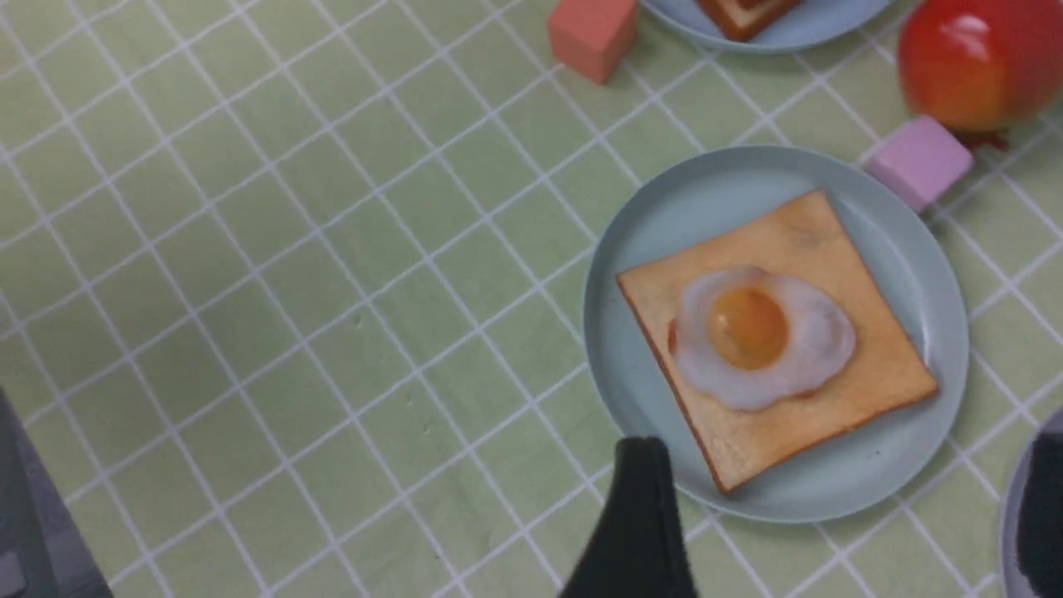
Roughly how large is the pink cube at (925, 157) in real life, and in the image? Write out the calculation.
Actual size ≈ 3.9 cm
Opposite edges: (893, 191), (948, 133)
Apparent size = √((948 - 893)² + (191 - 133)²) = 80 px
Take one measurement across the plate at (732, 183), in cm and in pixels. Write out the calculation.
Actual size ≈ 19.2 cm
Opposite edges: (635, 193), (919, 469)
Apparent size = √((919 - 635)² + (469 - 193)²) = 396 px
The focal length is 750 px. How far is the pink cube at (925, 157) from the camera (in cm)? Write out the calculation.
Depth = focal length · actual size / apparent size = 750 · 3.9 / 80 = 36.6 cm
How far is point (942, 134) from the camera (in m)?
0.38
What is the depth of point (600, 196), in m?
0.42
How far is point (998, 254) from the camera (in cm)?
40.1
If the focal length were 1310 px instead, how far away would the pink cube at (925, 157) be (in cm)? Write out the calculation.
Depth = focal length · actual size / apparent size = 1310 · 3.9 / 80 = 63.9 cm
